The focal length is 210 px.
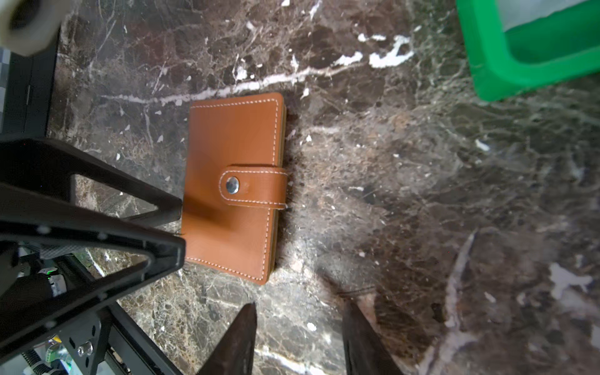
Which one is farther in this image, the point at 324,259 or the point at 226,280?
the point at 226,280

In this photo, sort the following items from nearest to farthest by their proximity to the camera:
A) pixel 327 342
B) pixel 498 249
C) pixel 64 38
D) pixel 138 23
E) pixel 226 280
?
pixel 498 249, pixel 327 342, pixel 226 280, pixel 138 23, pixel 64 38

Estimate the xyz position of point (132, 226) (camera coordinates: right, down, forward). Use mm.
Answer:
(-70, 12, 89)

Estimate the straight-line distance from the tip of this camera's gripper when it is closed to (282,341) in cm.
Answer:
5.7

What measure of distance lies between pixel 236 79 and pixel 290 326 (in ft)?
0.536

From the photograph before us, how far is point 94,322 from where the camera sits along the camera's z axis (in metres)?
0.214

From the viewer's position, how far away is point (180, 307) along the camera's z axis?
0.176 metres

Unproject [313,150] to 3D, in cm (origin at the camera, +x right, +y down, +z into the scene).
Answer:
(1.0, -2.5, 12.9)

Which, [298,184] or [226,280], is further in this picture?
[226,280]

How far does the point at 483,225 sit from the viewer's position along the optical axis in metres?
0.094

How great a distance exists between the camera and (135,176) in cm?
20.5

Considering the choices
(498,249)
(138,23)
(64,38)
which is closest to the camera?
(498,249)

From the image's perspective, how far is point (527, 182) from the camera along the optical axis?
88 millimetres

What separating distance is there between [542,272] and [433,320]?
47 mm

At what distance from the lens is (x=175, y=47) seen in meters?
0.182

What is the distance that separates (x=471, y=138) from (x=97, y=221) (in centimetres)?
16.0

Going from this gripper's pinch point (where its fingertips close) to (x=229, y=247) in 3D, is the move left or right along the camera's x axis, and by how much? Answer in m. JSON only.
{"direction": "left", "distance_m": 0.042}

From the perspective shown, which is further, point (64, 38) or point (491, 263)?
point (64, 38)

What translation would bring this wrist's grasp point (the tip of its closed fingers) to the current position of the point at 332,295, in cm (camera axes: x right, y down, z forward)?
(2.1, 0.4, 2.8)

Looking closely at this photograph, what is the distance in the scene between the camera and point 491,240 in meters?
0.093

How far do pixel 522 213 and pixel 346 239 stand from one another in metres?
0.076

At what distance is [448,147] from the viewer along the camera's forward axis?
0.328ft

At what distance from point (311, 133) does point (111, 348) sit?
29.6cm

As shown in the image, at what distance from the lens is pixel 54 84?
28.4cm

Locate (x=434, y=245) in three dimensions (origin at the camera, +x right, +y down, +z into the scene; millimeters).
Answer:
(66, 23, 102)

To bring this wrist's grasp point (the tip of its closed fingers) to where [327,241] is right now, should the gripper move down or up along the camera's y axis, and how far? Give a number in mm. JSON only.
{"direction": "up", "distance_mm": 25}

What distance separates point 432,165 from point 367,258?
2.16 inches
